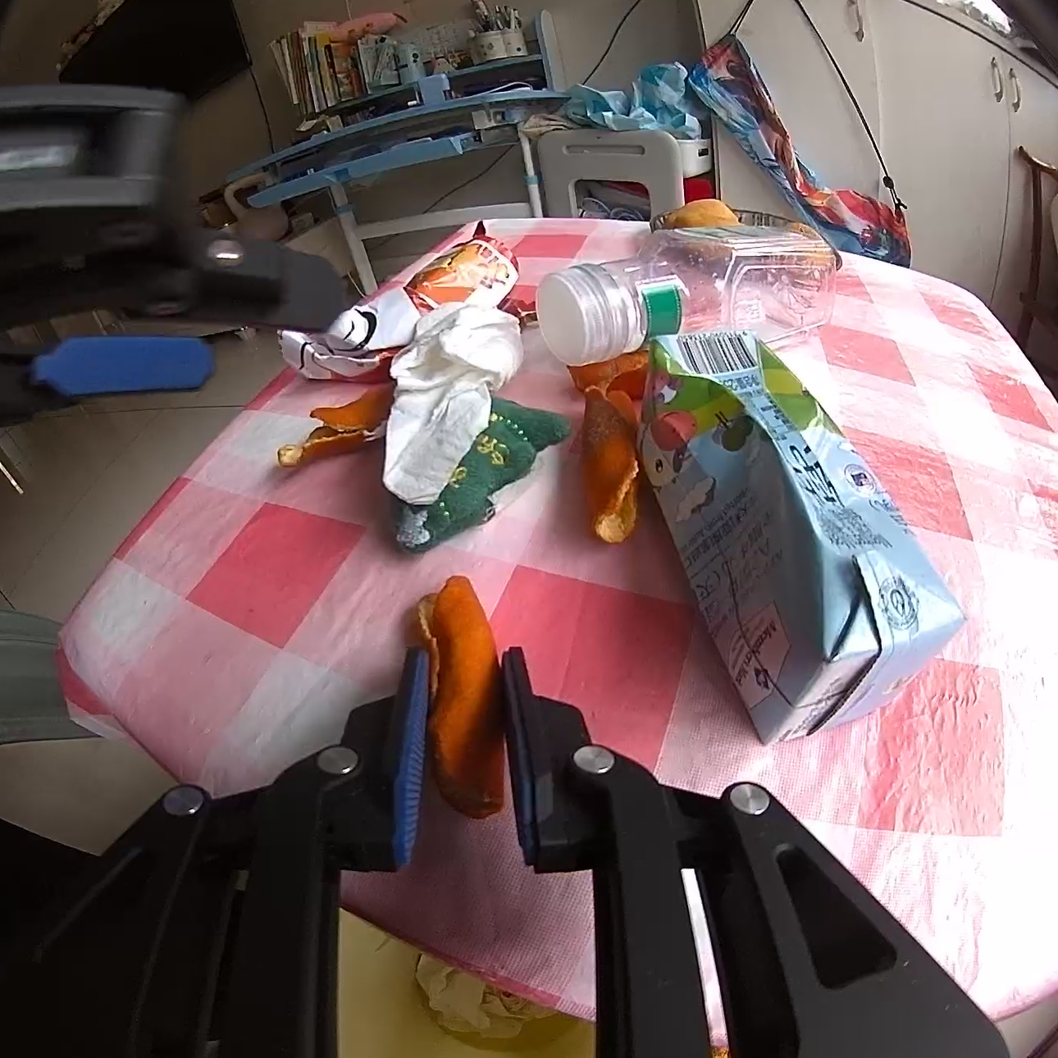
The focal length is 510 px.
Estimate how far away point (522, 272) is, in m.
0.313
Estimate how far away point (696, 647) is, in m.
0.123
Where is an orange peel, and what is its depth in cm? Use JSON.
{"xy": [467, 690], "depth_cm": 11.0}
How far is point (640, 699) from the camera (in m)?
0.117
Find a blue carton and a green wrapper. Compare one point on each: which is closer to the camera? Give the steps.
Blue carton: at (786, 526), depth ≈ 9.2 cm
Green wrapper: at (491, 468), depth ≈ 15.5 cm
Depths: 9.2 < 15.5
Closer: blue carton
